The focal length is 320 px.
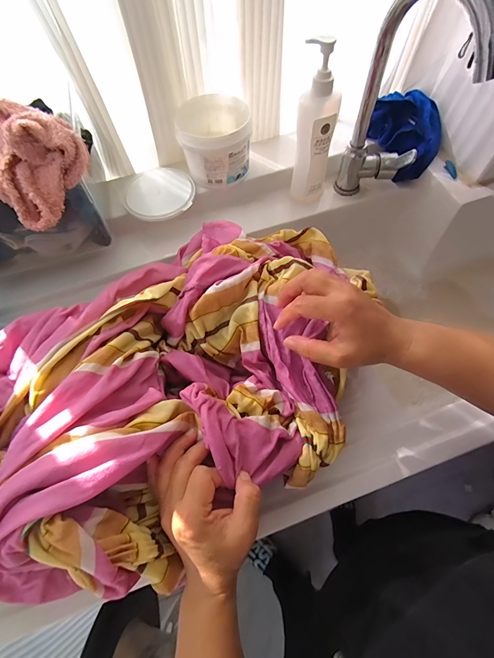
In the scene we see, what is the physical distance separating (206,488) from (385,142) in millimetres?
643

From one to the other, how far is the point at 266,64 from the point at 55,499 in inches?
25.40

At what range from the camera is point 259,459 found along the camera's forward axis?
1.058ft

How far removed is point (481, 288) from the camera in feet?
2.14

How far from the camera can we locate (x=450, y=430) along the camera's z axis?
1.347 feet

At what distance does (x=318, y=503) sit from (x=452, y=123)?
66.1 centimetres

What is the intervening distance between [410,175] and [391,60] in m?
0.21

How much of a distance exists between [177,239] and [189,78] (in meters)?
0.26

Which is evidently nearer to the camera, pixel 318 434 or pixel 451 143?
pixel 318 434

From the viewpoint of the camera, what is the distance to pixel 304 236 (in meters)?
0.51

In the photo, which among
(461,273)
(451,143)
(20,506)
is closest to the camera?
(20,506)

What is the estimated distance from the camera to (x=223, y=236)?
531 millimetres

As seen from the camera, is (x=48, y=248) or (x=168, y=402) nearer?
(x=168, y=402)

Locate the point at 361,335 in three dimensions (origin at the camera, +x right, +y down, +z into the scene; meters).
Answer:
(0.107, 0.007, 0.300)

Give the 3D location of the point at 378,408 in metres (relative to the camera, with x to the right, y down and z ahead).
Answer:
(0.176, 0.107, 0.434)

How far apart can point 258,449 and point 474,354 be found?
223mm

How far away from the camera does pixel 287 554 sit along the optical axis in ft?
3.57

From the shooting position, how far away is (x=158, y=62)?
46.1 centimetres

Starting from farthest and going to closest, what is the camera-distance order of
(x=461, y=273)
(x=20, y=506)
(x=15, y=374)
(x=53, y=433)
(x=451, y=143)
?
(x=461, y=273) → (x=451, y=143) → (x=15, y=374) → (x=53, y=433) → (x=20, y=506)

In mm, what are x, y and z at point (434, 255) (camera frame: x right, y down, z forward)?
(372, -145, 641)

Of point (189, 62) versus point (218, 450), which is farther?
point (189, 62)

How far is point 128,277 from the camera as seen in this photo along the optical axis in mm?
420

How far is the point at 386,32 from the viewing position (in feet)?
1.35
